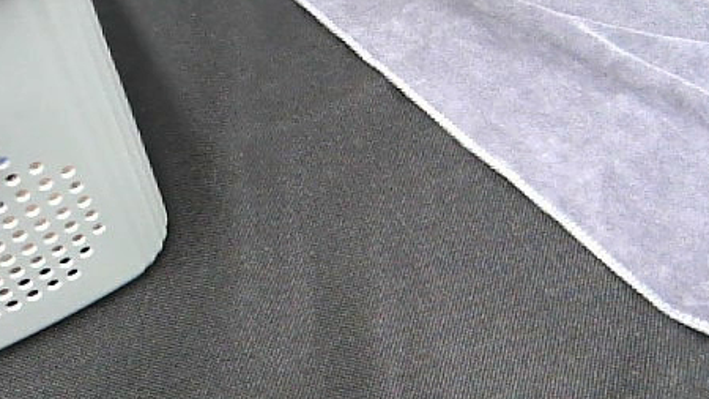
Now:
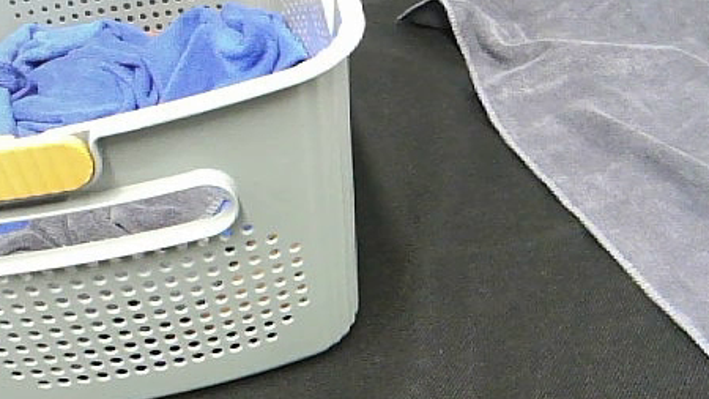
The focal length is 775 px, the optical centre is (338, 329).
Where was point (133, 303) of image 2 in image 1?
out of view
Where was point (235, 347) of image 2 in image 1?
[34, 295]
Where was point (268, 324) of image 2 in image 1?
[64, 261]
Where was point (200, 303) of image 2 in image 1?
out of view
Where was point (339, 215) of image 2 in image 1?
[112, 124]
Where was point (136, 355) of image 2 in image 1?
out of view
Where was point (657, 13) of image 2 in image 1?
out of view
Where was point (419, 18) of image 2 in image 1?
out of view
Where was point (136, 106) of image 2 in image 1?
out of view
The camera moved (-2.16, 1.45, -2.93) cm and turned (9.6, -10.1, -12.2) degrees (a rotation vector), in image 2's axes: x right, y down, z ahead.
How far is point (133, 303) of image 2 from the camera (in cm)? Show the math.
Match in image 1: out of view, so can't triangulate
Estimated depth ≈ 37.8 cm
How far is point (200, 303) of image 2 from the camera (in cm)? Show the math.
Match in image 1: out of view, so can't triangulate
Estimated depth ≈ 38.9 cm
